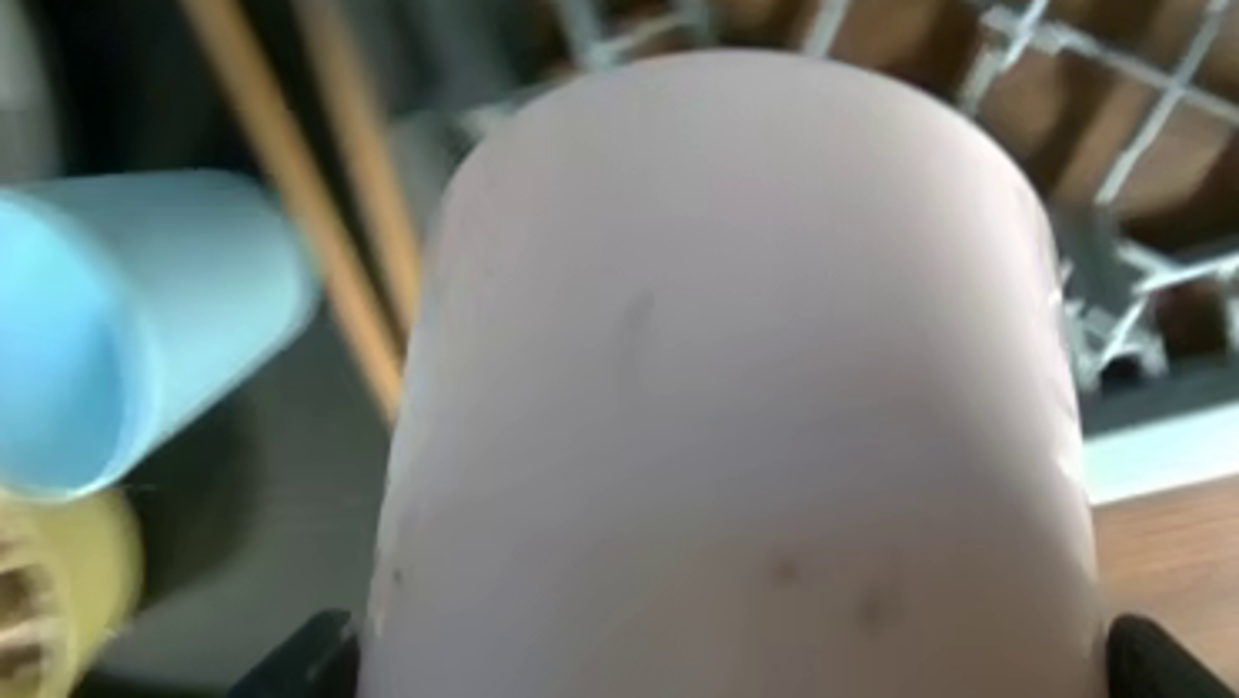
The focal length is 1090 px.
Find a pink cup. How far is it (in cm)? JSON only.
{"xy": [726, 452], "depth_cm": 7.2}
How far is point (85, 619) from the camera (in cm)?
34.2
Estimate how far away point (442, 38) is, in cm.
20.8
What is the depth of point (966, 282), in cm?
8.4
